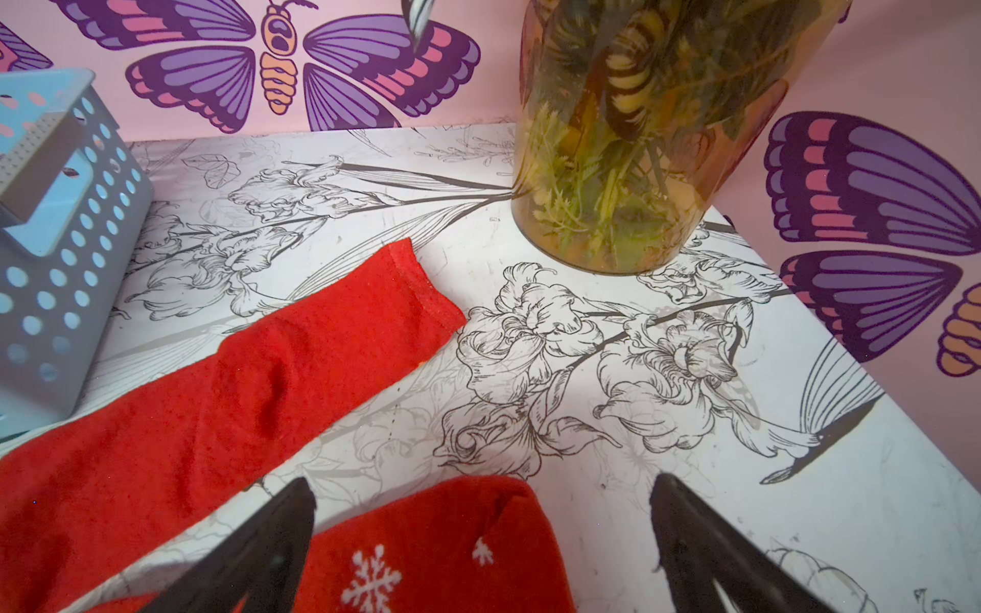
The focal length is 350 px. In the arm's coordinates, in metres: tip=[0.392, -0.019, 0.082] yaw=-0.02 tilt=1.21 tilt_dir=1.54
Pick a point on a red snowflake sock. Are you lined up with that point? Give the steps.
Red snowflake sock: pixel (458, 547)
Spot straight below the gripper: (478, 545)
Offset right in the image ≈ -0.009 m
Offset up in the image ≈ -0.001 m
Image right, in the arm's axes = (cos(yaw), sin(yaw)) = (cos(-0.02), sin(-0.02)) = (1.000, -0.020)
Image up, in the arm's axes = (-sin(yaw), cos(yaw)) = (0.020, 1.000)
Move = offset right · image right + offset up · image up = -0.009 · (1.000, -0.020) + (-0.001) · (0.020, 1.000) = (-0.009, -0.001) m
New position = tip + move = (0.392, -0.019) + (-0.009, -0.001) = (0.383, -0.020) m
Length of the move = √((-0.009)² + (-0.001)²) = 0.009 m
Lined up (within 0.02 m)? 0.009 < 0.02, so yes
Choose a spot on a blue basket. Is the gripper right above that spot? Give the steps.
Blue basket: pixel (76, 190)
Spot straight below the gripper: (478, 545)
Offset right in the image ≈ -0.231 m
Offset up in the image ≈ 0.145 m
Image right, in the arm's axes = (cos(yaw), sin(yaw)) = (cos(-0.02), sin(-0.02)) = (1.000, -0.020)
Image up, in the arm's axes = (-sin(yaw), cos(yaw)) = (0.020, 1.000)
Move = offset right · image right + offset up · image up = -0.231 · (1.000, -0.020) + 0.145 · (0.020, 1.000) = (-0.228, 0.150) m
New position = tip + move = (0.392, -0.019) + (-0.228, 0.150) = (0.164, 0.131) m
Length of the move = √((-0.228)² + 0.150²) = 0.273 m
Lined up (within 0.02 m)? 0.273 ≥ 0.02, so no
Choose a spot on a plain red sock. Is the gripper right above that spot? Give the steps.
Plain red sock: pixel (107, 486)
Spot straight below the gripper: (478, 545)
Offset right in the image ≈ -0.163 m
Offset up in the image ≈ 0.018 m
Image right, in the arm's axes = (cos(yaw), sin(yaw)) = (cos(-0.02), sin(-0.02)) = (1.000, -0.020)
Image up, in the arm's axes = (-sin(yaw), cos(yaw)) = (0.020, 1.000)
Move = offset right · image right + offset up · image up = -0.163 · (1.000, -0.020) + 0.018 · (0.020, 1.000) = (-0.163, 0.021) m
New position = tip + move = (0.392, -0.019) + (-0.163, 0.021) = (0.229, 0.002) m
Length of the move = √((-0.163)² + 0.021²) = 0.164 m
Lined up (within 0.02 m)? 0.164 ≥ 0.02, so no
